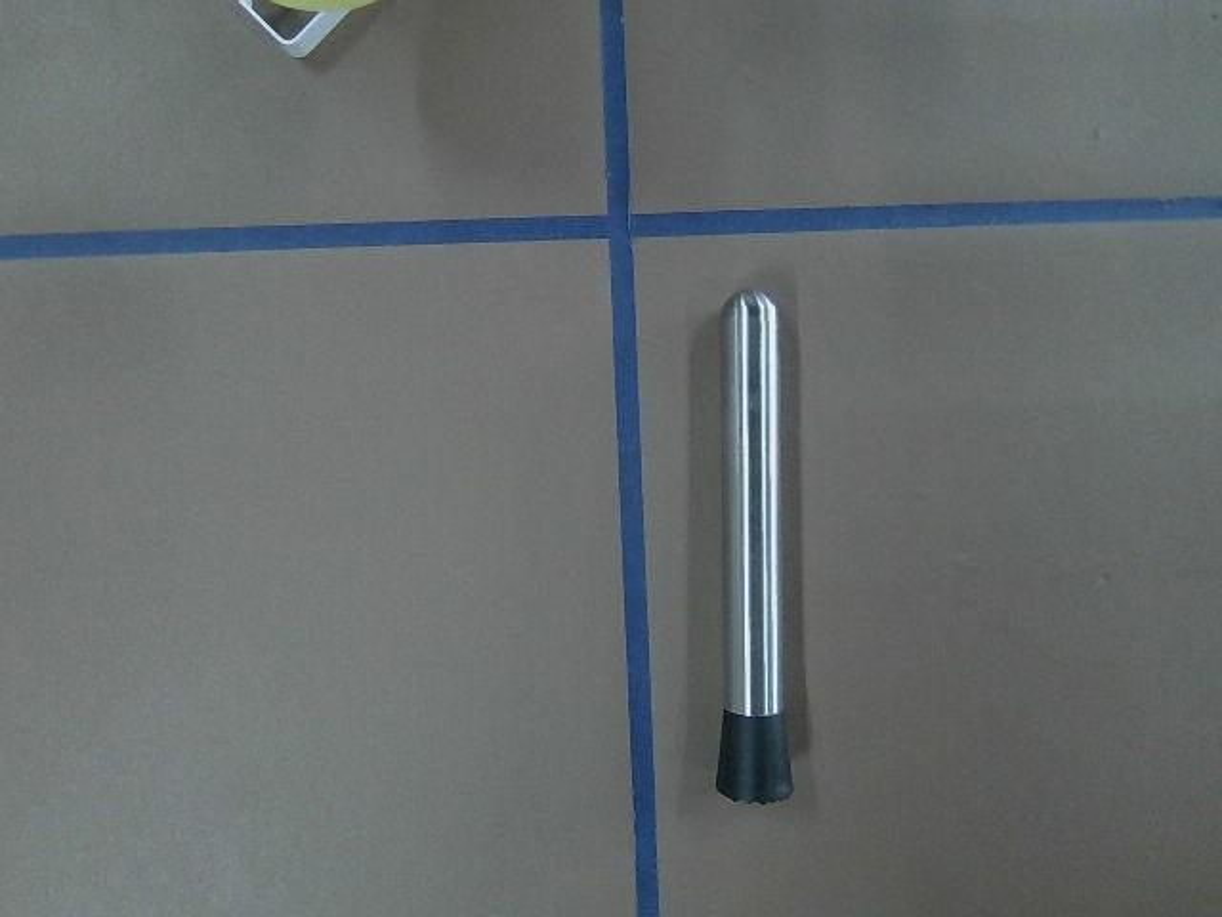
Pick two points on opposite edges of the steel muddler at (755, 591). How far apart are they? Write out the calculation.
Physical size ≈ 21.0 cm
Endpoints: (755, 293), (755, 803)
Apparent size = 803 − 293 = 510 px
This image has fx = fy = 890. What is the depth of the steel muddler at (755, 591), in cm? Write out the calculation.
Depth = focal length × physical size / apparent size = 890 × 21.0 / 510 = 36.6 cm
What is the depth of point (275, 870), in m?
0.382
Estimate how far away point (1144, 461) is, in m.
0.389
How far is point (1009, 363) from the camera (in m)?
0.384
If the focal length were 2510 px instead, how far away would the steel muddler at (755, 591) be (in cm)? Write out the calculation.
Depth = focal length × physical size / apparent size = 2510 × 21.0 / 510 = 103.4 cm
